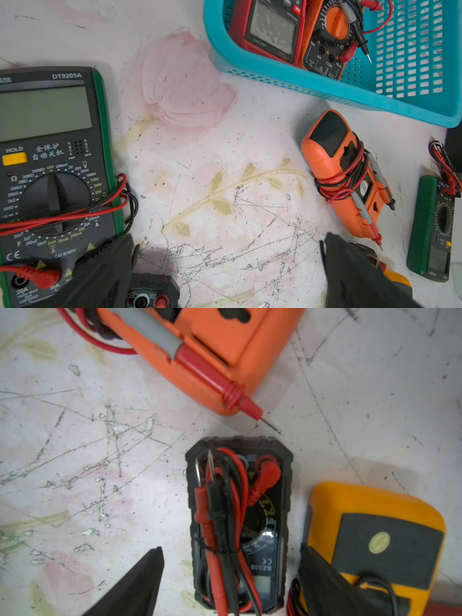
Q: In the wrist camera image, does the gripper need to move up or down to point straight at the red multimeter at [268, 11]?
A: up
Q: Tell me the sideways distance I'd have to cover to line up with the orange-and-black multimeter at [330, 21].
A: right by 13.4 cm
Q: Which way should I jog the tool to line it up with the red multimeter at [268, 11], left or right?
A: right
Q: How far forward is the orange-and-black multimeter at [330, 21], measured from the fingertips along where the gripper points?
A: 23.7 cm
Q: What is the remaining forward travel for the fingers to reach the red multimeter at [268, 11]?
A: 18.5 cm
